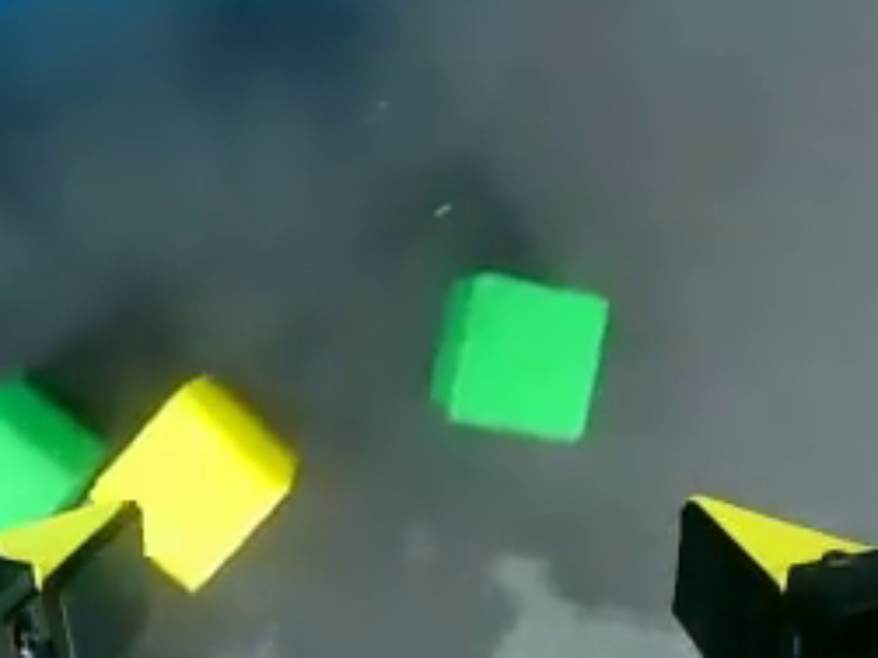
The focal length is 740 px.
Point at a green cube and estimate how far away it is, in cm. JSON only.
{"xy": [522, 355], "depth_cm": 14.6}
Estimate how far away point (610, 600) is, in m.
0.170
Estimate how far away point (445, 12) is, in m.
0.177
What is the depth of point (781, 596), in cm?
7.2
